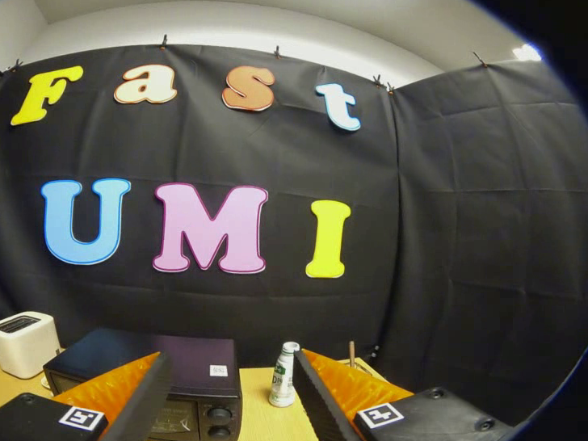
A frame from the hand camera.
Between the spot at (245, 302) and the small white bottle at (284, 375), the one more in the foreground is the small white bottle at (284, 375).
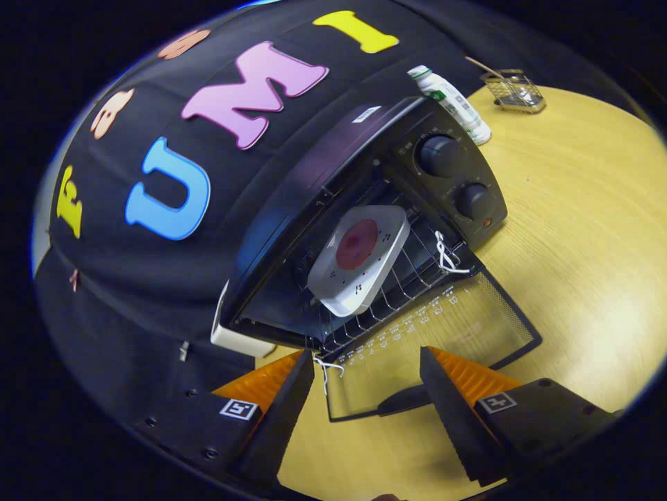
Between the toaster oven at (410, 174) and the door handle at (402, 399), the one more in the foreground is the toaster oven.
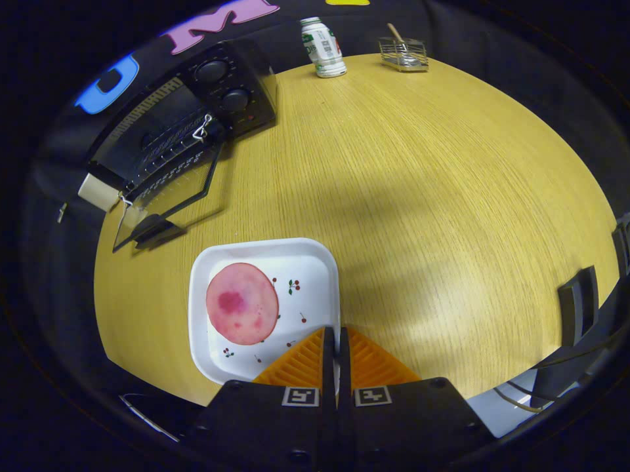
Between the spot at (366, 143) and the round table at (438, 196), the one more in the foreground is the round table at (438, 196).
